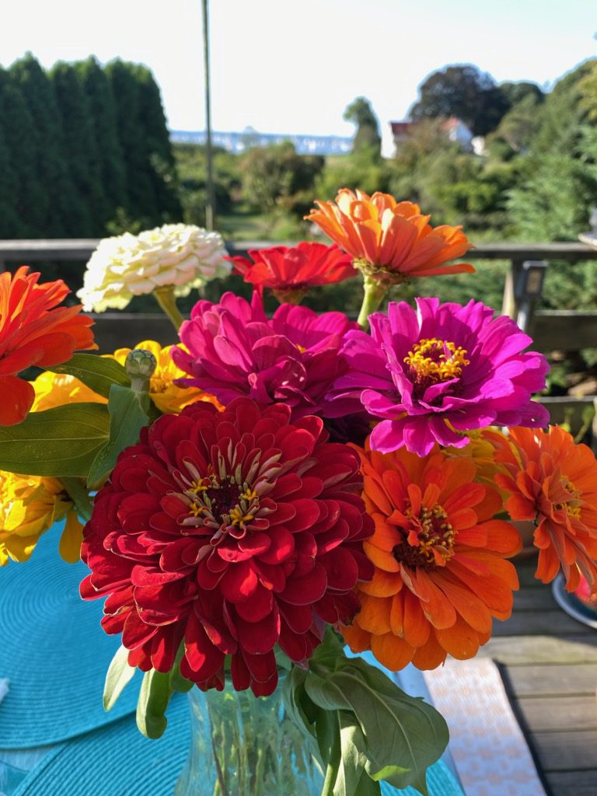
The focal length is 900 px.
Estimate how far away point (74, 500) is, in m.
0.378
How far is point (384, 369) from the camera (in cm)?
36.9
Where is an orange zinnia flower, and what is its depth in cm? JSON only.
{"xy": [431, 560], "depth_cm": 36.6}
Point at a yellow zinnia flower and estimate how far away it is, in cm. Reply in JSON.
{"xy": [158, 385], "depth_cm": 40.8}
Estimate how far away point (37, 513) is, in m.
0.373
